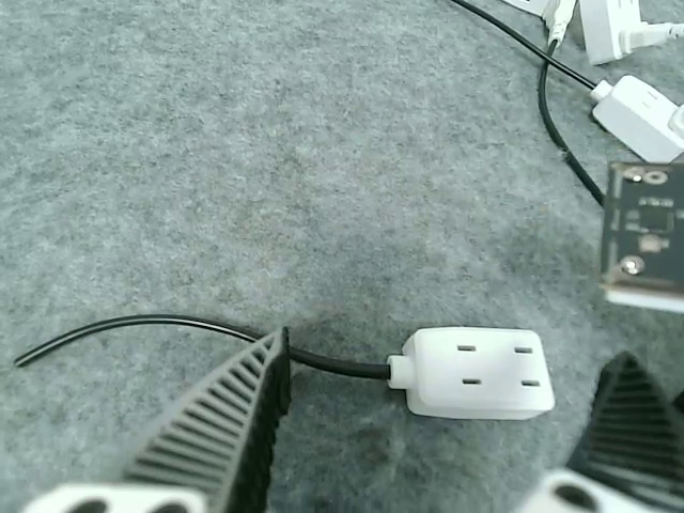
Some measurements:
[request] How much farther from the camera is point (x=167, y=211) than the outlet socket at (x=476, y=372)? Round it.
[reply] 3 centimetres
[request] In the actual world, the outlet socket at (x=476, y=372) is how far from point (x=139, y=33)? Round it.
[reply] 23 centimetres
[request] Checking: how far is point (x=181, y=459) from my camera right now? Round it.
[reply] 8 centimetres
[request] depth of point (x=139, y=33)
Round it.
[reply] 24 centimetres
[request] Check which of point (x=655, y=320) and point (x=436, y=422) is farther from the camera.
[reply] point (x=655, y=320)
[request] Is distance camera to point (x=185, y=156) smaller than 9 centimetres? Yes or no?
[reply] no
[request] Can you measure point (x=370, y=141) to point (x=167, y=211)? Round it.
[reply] 10 centimetres
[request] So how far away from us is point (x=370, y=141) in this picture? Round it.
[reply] 24 centimetres
